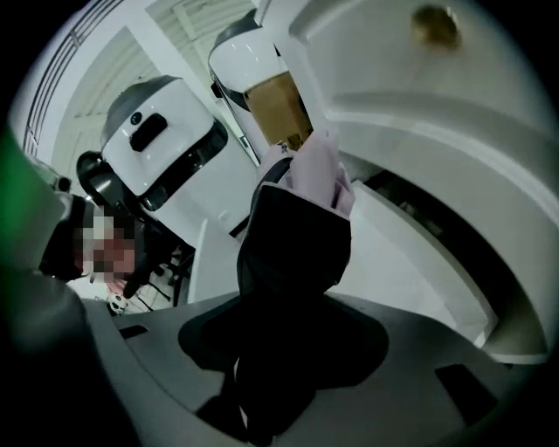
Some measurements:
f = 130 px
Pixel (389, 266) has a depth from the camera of 7.2 in.
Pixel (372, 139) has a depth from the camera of 4.3 in.
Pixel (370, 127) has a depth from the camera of 4.0 in.
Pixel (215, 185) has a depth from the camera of 22.5 in.
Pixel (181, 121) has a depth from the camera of 15.1 in.
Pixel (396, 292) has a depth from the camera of 6.1 in.
